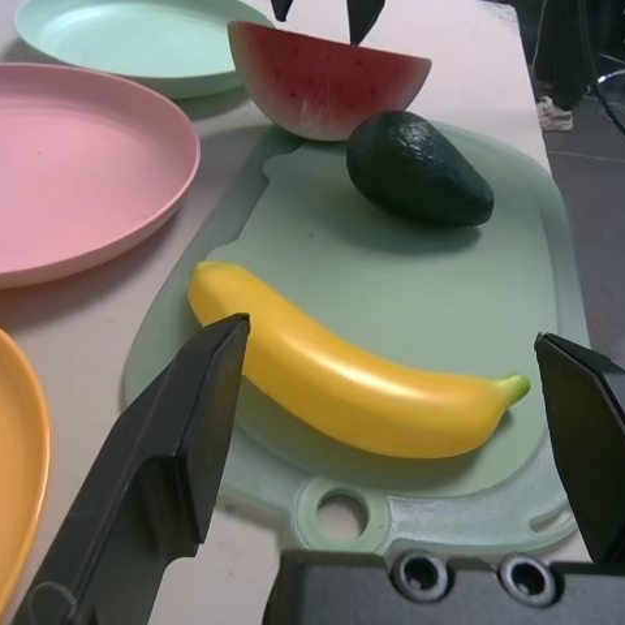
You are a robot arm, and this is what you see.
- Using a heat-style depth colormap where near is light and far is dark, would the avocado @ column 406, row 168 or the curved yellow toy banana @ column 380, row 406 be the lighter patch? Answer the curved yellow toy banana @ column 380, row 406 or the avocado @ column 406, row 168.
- The curved yellow toy banana
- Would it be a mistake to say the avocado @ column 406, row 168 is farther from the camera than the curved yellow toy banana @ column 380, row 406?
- No
